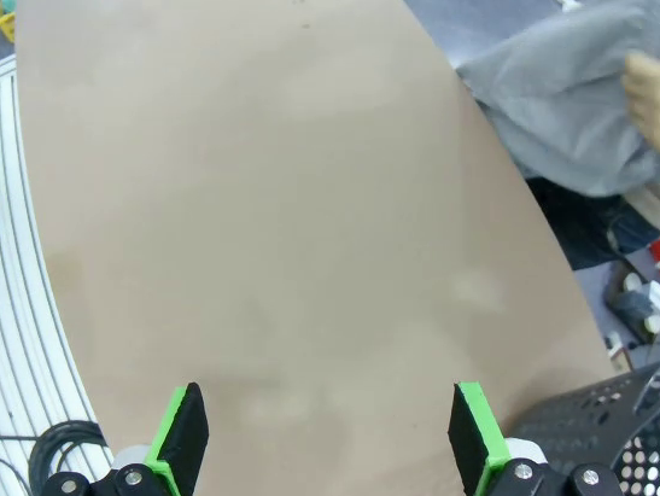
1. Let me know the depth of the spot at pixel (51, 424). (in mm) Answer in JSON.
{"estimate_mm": 465}
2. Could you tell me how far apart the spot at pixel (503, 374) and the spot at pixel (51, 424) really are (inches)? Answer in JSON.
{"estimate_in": 22.9}
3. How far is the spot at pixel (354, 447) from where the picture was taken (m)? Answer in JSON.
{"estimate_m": 0.412}
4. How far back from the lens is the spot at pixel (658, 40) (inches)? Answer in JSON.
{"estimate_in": 13.6}
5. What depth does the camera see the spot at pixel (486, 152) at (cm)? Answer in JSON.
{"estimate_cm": 56.5}
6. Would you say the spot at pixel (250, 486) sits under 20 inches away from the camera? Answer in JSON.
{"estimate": true}
